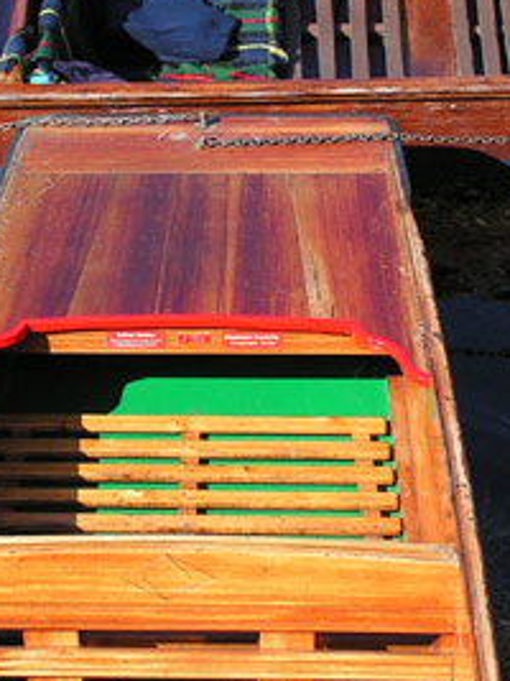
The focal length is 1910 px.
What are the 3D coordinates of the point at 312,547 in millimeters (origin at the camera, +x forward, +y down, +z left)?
(5862, 623, -171)

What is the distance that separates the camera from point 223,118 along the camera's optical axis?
25.4 ft

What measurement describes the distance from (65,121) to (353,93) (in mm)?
1219

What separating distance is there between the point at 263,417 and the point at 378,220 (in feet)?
2.78

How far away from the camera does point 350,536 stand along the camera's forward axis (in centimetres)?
659

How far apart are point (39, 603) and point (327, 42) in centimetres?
374

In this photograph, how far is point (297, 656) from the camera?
6035 millimetres

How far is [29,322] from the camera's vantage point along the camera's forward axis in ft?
21.7

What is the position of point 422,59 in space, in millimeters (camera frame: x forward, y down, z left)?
(8761, -1287, -768)

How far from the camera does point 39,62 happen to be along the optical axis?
8064 mm

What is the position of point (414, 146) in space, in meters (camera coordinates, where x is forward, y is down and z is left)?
(8.27, -0.84, -0.69)

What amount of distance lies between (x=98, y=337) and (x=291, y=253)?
30.4 inches

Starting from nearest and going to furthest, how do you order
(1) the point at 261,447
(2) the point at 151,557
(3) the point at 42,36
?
(2) the point at 151,557 → (1) the point at 261,447 → (3) the point at 42,36

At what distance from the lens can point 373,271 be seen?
6878 mm

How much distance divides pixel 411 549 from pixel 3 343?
1649 mm

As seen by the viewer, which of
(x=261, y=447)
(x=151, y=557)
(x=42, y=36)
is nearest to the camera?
(x=151, y=557)

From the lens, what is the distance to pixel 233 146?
24.6 ft

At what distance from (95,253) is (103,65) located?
2.07m

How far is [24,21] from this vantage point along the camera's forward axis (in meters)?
8.23

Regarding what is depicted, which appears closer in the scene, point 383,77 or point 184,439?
point 184,439

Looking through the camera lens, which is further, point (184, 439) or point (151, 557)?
point (184, 439)

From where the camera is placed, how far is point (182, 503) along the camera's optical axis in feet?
22.1

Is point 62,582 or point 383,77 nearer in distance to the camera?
point 62,582
